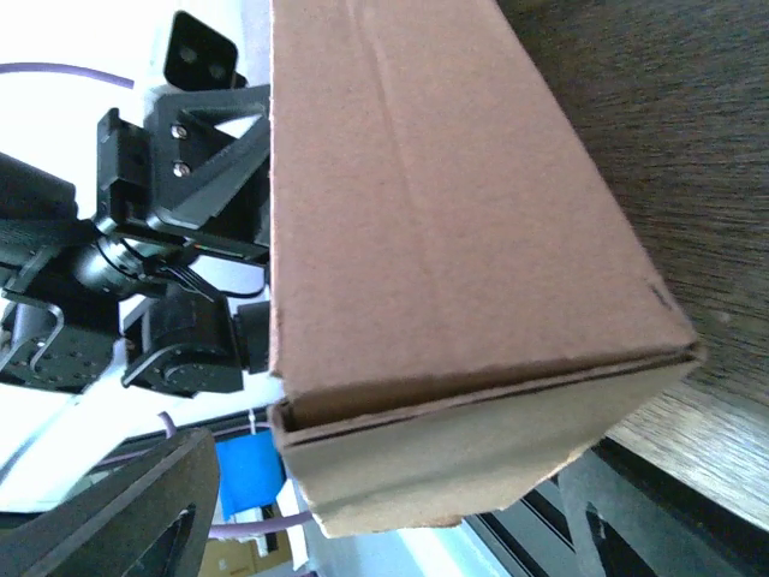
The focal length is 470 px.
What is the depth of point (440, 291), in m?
0.054
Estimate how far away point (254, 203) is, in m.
0.248
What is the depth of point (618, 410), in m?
0.064
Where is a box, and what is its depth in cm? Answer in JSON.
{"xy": [476, 313], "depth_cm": 5.3}
